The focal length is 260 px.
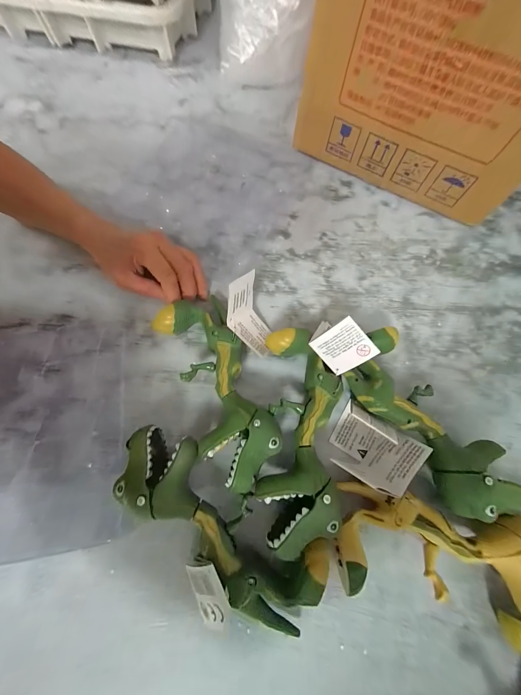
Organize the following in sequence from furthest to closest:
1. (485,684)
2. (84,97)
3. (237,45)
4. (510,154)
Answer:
(84,97)
(237,45)
(510,154)
(485,684)

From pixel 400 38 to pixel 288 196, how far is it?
18.2 centimetres

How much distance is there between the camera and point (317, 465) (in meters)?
0.225

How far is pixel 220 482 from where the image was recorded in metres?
0.258

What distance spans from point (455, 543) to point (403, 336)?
202mm

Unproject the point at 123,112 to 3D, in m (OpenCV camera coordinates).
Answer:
(-0.233, -0.399, 0.438)

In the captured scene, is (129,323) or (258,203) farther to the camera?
(258,203)

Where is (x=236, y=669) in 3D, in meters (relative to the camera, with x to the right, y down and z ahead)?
(-0.019, 0.259, 0.207)

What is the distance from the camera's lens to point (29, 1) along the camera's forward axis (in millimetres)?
442

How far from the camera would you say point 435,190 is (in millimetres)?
352

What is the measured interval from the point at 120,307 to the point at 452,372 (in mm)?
402

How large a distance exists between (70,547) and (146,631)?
0.313ft

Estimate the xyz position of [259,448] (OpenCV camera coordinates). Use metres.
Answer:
(-0.001, 0.086, 0.219)

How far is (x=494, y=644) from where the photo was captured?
0.214 meters

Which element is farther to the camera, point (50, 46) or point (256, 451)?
point (50, 46)

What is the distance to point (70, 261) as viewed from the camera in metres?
0.333

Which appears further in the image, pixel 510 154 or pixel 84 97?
pixel 84 97

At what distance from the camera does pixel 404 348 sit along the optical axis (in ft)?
1.004

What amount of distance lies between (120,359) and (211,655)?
0.279 m

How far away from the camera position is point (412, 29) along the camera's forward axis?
24.9cm

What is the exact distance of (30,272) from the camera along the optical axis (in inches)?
12.92

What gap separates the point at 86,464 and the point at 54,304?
0.646 feet

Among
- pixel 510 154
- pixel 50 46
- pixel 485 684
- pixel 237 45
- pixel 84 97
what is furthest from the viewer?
pixel 50 46
